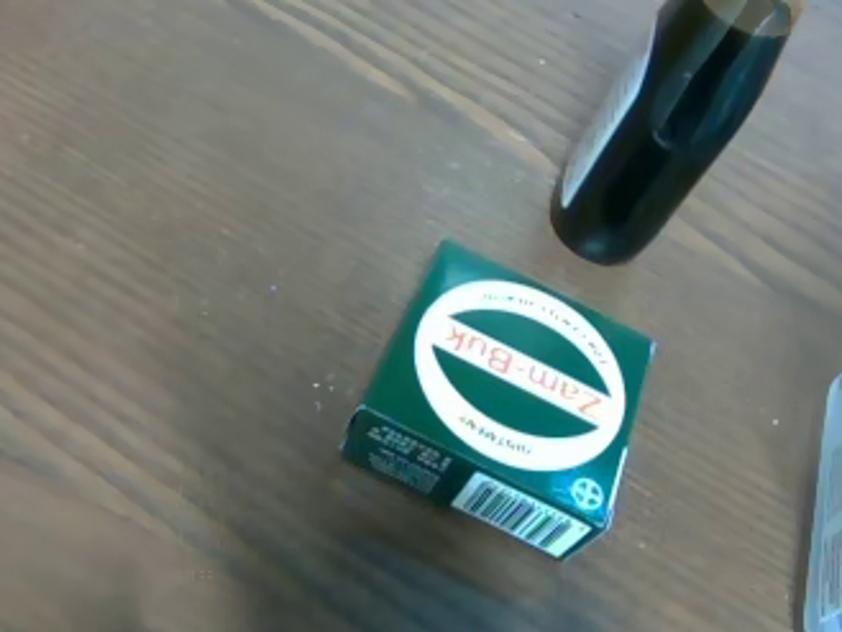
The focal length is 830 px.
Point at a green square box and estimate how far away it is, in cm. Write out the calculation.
Location: (490, 423)
Endpoints: (389, 345), (622, 457)
Span in pixels = √((622 − 389)² + (457 − 345)²) = 259 px
Physical span ≈ 6.3 cm
Distance from the camera = focal length × physical span ÷ span in pixels = 830 × 6.3 ÷ 259 = 20.2 cm
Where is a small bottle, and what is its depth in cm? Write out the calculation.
Location: (674, 113)
Endpoints: (630, 67), (734, 132)
Span in pixels = √((734 − 630)² + (132 − 67)²) = 123 px
Physical span ≈ 3.4 cm
Distance from the camera = focal length × physical span ÷ span in pixels = 830 × 3.4 ÷ 123 = 22.9 cm
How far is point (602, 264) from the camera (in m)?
0.269
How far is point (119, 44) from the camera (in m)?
0.267
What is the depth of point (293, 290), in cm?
23.6
